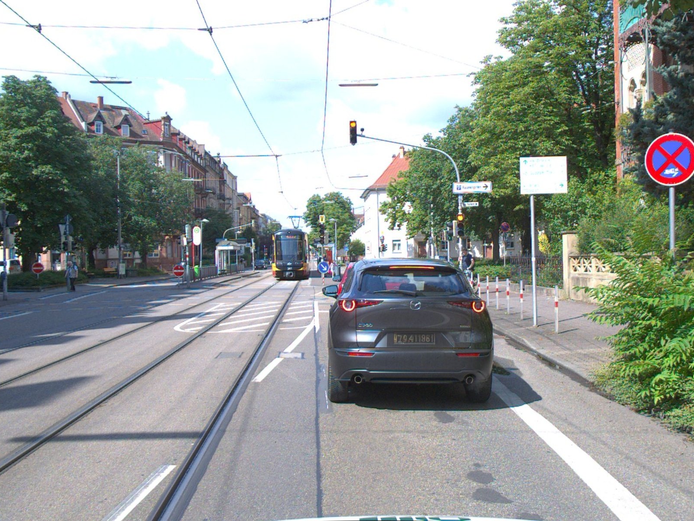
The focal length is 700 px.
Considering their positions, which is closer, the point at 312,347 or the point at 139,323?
the point at 312,347

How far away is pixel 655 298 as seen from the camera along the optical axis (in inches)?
274

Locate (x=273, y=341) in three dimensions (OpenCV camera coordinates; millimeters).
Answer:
(-1386, 1437, 13228)

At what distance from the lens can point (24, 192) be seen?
162 feet

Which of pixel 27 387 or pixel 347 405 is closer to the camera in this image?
pixel 347 405

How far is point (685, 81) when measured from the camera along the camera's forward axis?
11.6m

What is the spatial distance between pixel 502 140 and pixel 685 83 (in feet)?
75.0

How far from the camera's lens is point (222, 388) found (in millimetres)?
8435

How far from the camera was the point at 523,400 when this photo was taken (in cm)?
778

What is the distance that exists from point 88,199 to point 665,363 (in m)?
51.7

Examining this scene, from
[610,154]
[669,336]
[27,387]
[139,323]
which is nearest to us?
[669,336]

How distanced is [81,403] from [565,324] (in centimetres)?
1049

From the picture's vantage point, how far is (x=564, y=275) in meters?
22.0

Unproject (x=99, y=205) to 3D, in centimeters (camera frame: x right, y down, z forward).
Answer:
(-1867, -396, 5373)

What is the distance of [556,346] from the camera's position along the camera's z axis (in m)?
12.5

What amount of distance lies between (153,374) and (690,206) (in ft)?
36.8

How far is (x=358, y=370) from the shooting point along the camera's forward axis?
275 inches

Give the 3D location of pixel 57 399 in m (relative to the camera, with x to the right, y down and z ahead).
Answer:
(-3.25, 1.49, 8.03)

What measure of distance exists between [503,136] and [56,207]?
29.6m

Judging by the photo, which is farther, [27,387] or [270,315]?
[270,315]

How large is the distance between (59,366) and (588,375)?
7750mm

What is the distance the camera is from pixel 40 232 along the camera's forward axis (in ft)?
168

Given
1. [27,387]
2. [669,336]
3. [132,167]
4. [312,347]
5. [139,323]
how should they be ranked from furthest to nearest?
[132,167], [139,323], [312,347], [27,387], [669,336]
